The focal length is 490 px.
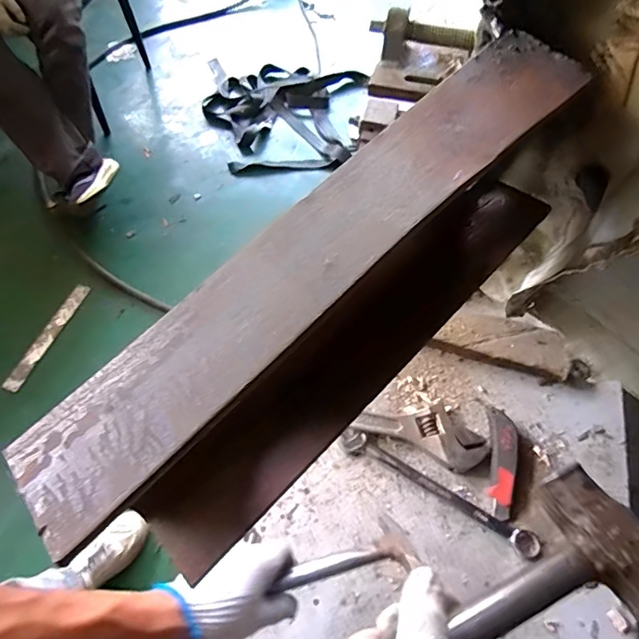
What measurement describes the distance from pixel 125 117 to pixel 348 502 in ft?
6.089

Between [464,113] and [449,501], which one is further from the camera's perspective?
[449,501]

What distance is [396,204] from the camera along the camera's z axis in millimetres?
186

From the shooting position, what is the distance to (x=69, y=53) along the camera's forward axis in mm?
1453

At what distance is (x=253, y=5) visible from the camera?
2.380 metres

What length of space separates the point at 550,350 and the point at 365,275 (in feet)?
2.173

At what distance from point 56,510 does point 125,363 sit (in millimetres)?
50

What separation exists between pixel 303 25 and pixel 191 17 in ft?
1.825

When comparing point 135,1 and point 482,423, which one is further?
point 135,1

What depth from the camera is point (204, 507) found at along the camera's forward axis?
0.230 metres

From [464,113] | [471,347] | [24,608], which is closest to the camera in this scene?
[464,113]

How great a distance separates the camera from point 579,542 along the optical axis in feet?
1.101

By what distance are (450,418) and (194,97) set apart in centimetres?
178.6

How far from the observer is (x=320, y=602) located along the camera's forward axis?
591 mm

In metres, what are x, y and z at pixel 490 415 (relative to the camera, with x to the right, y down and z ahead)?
(0.253, 0.142, 0.720)

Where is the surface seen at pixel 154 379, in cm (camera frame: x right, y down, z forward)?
(-5.6, 2.0, 16.4)

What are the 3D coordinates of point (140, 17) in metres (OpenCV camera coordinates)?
(-0.844, -1.426, 2.305)

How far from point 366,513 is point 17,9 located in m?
1.664

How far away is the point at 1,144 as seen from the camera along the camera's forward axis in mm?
1889

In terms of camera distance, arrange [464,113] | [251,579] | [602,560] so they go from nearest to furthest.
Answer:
[464,113] → [602,560] → [251,579]

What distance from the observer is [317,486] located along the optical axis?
666 millimetres

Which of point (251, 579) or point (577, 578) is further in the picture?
point (251, 579)

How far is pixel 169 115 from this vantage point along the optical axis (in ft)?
6.329
